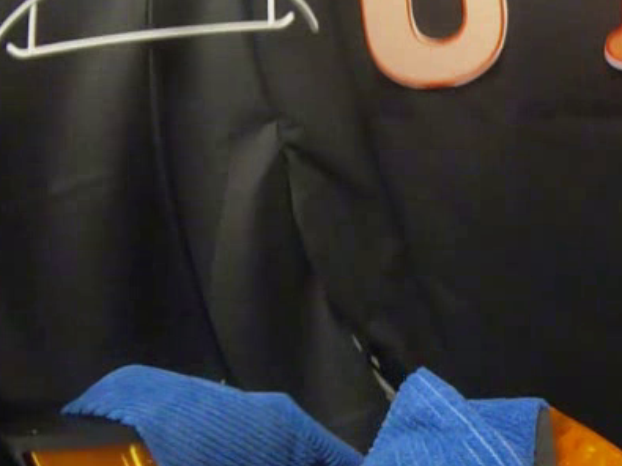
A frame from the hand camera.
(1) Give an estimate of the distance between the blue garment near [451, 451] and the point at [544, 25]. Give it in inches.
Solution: 24.4 inches or so.
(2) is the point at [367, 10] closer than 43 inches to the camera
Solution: yes
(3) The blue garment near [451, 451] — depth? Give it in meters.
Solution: That's 0.108 meters.
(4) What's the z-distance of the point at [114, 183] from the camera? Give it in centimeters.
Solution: About 86.1 centimeters from the camera.
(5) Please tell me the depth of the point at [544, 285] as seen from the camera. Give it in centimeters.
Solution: About 69.9 centimeters.
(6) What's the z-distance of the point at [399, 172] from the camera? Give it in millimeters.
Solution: About 852 millimeters.
